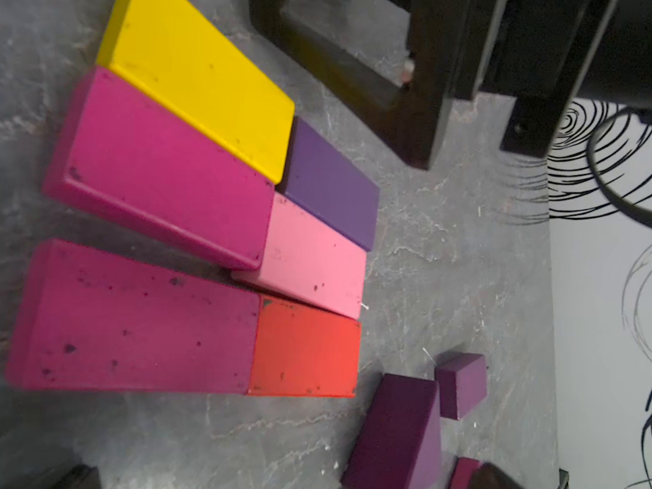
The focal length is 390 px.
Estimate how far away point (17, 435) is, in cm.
8.7
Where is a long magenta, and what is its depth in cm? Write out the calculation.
Location: (135, 322)
Edges: (20, 310), (253, 353)
Size in the image = √((253 − 20)² + (353 − 310)²) = 237 px
True size ≈ 6.0 cm
Distance = focal length × true size ÷ size in the image = 390 × 6.0 ÷ 237 = 9.9 cm
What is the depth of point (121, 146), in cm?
9.2
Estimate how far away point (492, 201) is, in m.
0.372
